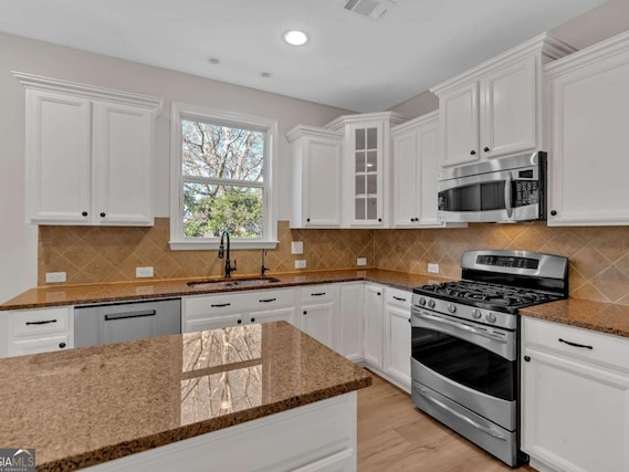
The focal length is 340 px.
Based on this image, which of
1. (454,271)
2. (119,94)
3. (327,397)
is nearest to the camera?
(327,397)

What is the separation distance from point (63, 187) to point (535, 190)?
321cm

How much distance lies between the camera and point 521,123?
7.18 feet

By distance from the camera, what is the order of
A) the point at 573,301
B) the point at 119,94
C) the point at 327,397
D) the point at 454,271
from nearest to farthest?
the point at 327,397 < the point at 573,301 < the point at 119,94 < the point at 454,271

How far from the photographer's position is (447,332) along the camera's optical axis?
91.1 inches

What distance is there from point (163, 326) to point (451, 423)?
84.4 inches

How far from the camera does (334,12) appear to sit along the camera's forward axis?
88.8 inches

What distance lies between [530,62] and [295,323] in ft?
8.45

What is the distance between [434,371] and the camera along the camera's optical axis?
243cm

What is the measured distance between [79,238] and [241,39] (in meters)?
2.03

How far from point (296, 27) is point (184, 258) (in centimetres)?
214

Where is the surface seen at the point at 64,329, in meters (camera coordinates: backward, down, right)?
(-2.18, 0.60, -1.61)

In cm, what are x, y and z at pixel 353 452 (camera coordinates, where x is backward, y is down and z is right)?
(-105, 68, 12)

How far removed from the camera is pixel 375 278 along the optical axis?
3.22m

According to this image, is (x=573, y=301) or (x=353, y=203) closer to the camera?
(x=573, y=301)

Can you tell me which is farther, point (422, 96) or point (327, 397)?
point (422, 96)

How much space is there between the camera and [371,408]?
2642mm

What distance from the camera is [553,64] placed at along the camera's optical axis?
6.81 ft

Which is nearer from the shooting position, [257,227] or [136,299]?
[136,299]

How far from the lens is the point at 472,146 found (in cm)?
249

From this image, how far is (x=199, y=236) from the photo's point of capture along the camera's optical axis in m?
3.25

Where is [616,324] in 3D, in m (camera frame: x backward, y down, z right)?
(-1.64, 0.44, 1.49)

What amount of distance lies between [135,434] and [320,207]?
2.85 m
